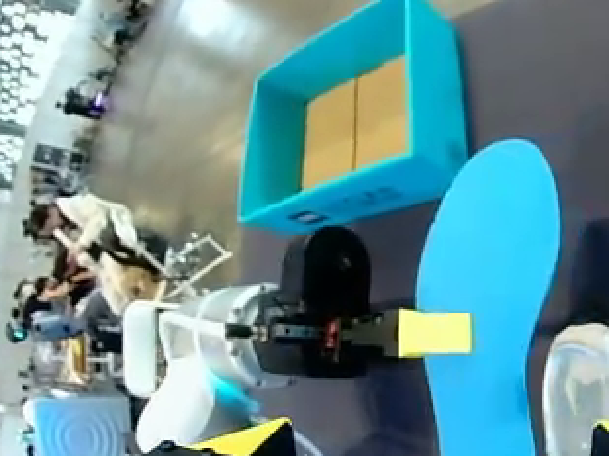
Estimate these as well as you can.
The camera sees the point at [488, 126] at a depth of 52.9 cm.
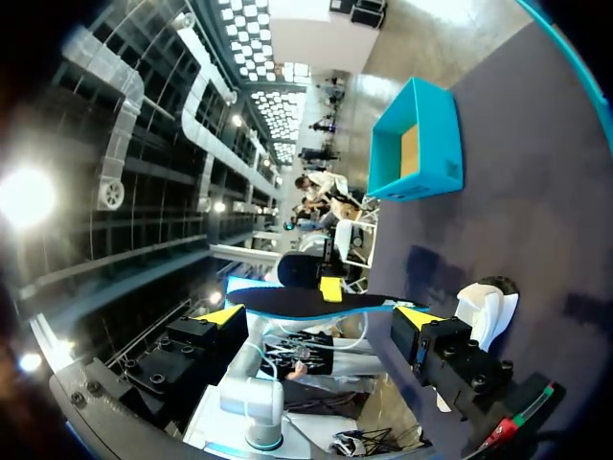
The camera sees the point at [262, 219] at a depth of 774.3 cm.
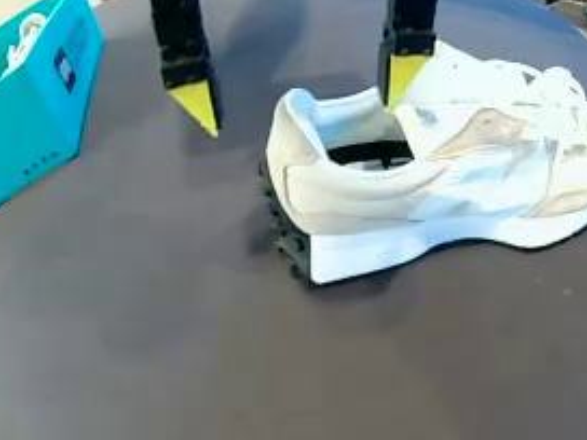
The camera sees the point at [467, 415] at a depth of 23.2 cm.
